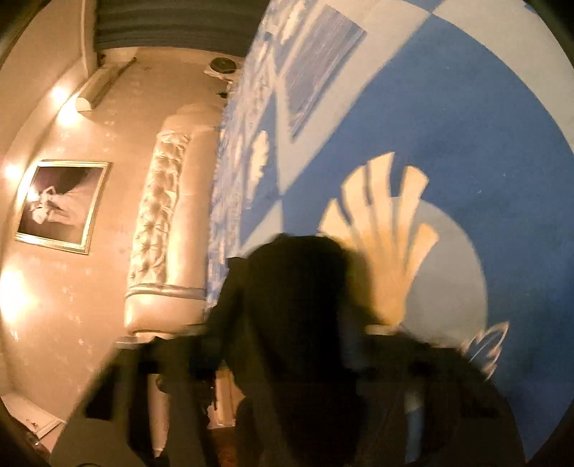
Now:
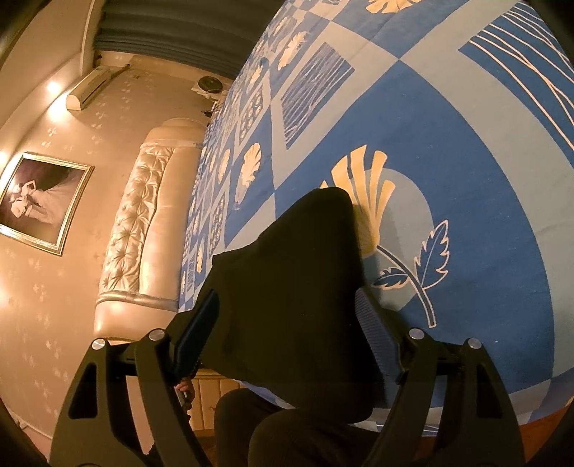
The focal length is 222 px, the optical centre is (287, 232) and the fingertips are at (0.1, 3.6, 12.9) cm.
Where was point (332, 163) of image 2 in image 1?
[344, 174]
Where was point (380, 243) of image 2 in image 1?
[405, 319]
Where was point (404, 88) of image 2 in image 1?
[447, 58]
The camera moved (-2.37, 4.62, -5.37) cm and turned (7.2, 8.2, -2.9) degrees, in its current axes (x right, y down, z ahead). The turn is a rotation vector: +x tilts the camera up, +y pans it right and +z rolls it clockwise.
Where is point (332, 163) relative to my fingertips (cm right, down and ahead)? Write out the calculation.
In image 1: (344, 174)
Lens distortion: small
Corrected for the turn = (344, 174) rotated by (-7.2, -8.2, 2.9) degrees = (312, 206)
Shift in y = 206 − 163 = 43 px
Pixels from centre = 206 − 232 = -26 px
Depth = (focal length × move down − pixels from centre × move ahead) ÷ shift = (222 × 4.62 − (-26) × (-5.37)) ÷ 43 = (1025.64 − 139.62) ÷ 43 = 886.02 ÷ 43 = 20.6 cm
Right of the camera ≈ 4.4 cm
Down from the camera ≈ -6.7 cm
Offset = (right, down, depth) − fingertips = (4.4, -6.7, 20.6) − (0.1, 3.6, 12.9) = (4.3, -10.3, 7.7) cm
Between the fingers? no
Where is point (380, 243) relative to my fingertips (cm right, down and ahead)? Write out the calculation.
In image 1: (405, 319)
Lens distortion: too large to triangulate
Depth by eye ≈ 14.0 cm
Right of the camera ≈ 6.2 cm
Down from the camera ≈ 0.7 cm
Offset = (right, down, depth) − fingertips = (6.2, 0.7, 14.0) − (0.1, 3.6, 12.9) = (6.1, -2.9, 1.1) cm
Between the fingers? no
